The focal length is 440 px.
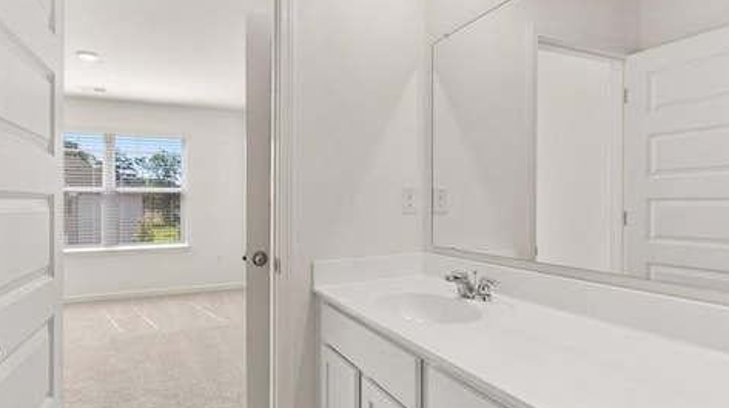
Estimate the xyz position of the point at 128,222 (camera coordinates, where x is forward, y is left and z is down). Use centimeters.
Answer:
(521, 290, 23)

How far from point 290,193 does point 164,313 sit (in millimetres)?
3511

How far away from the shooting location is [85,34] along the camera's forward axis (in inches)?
118

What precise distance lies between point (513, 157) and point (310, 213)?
803mm

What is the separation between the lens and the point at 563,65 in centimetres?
147

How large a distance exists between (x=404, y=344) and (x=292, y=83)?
3.53ft

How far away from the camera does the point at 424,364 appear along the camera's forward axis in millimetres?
1094

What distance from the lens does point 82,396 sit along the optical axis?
2510 mm

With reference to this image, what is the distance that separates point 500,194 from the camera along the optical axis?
67.3 inches

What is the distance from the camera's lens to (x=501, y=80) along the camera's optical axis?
5.59ft

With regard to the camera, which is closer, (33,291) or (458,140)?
(33,291)

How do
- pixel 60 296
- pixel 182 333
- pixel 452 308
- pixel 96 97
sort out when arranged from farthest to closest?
pixel 96 97 → pixel 182 333 → pixel 452 308 → pixel 60 296

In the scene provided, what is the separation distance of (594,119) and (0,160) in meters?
1.55

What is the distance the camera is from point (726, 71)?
3.39ft

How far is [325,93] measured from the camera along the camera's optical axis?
1.76m

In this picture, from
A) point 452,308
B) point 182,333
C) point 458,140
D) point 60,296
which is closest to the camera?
point 60,296

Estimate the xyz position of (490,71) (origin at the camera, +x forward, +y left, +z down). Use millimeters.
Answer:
(1733, -484, -512)

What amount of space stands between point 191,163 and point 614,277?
203 inches

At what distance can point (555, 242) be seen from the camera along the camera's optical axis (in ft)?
4.81

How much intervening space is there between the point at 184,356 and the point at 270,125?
218 centimetres

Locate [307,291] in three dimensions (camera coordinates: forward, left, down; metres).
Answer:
(1.73, 0.23, 0.35)

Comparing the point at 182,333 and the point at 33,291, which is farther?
the point at 182,333

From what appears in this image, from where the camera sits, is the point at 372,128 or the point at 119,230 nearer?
the point at 372,128
